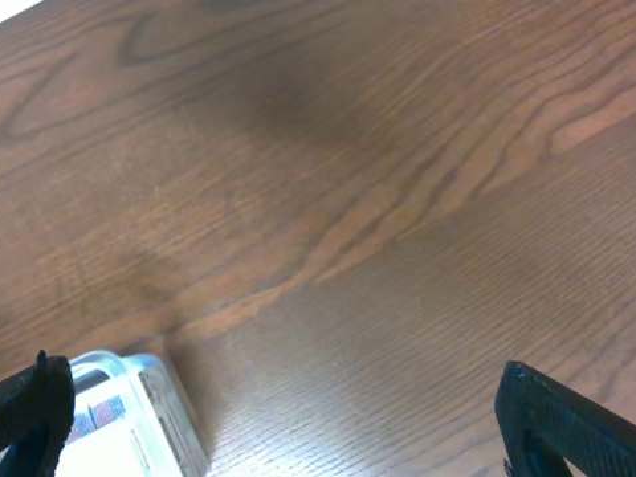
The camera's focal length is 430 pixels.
**How far off is the surface at <219, 28> from whoever took this picture? No need to be exact.**
Around 37 cm.

**Report the depth value at the surface at <579, 57>. No need to be exact.**
38 cm, roughly.

**From this vantage point, how far off is the surface at <256, 143>? No need to be exact.**
Estimated at 36 cm.

**Tell me which of the surface at <16, 432> and the surface at <509, 289> is more distant from the lens.**
The surface at <509, 289> is the more distant one.

**Work out how far the surface at <318, 127> is from the camera's viewpoint. No need to be exact.**
The camera is 36 cm from the surface at <318, 127>.

**Could you work out the distance between the surface at <16, 432> and the surface at <219, 28>? No need to be exact.**
roughly 38 cm

**Compute the norm of the vector from the surface at <416, 127> to the surface at <509, 289>. No need to be exact.**
Close to 15 cm.

